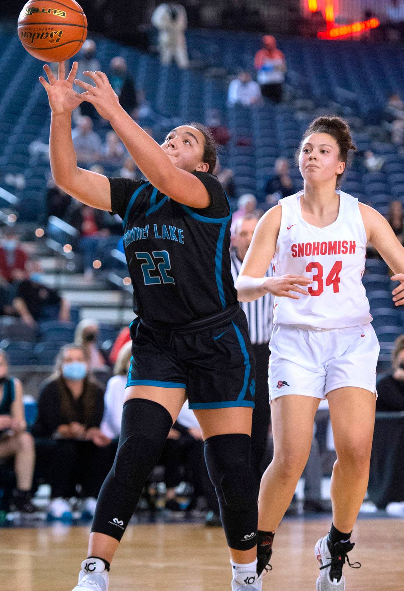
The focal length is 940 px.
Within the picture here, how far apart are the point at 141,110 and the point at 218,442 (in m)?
14.4

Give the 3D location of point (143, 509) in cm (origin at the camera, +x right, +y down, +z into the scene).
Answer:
(-53, 194, 848)

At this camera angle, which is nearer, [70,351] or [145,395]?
[145,395]

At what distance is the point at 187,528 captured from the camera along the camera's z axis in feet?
23.4

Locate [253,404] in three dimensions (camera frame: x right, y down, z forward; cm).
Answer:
(19, 41, 352)

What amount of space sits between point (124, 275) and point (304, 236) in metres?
8.98

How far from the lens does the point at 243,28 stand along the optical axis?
2678 cm

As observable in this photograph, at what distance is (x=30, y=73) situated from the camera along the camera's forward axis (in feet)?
61.9

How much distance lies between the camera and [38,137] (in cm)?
1574

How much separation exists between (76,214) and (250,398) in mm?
9664

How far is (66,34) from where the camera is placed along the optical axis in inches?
141

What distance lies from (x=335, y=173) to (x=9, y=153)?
11742 mm

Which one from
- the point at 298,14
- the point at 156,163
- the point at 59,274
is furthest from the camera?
the point at 298,14

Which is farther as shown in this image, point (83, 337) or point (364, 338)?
point (83, 337)

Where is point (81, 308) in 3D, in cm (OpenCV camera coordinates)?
(-158, 17, 1230)

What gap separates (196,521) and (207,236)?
4.70 meters

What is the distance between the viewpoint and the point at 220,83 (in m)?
21.8

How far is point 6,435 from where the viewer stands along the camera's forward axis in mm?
7940

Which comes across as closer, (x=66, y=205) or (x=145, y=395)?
(x=145, y=395)

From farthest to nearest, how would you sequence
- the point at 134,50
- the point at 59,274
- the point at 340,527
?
the point at 134,50
the point at 59,274
the point at 340,527

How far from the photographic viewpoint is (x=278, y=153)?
17.0 meters

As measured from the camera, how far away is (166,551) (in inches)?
225

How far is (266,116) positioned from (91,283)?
7.49 metres
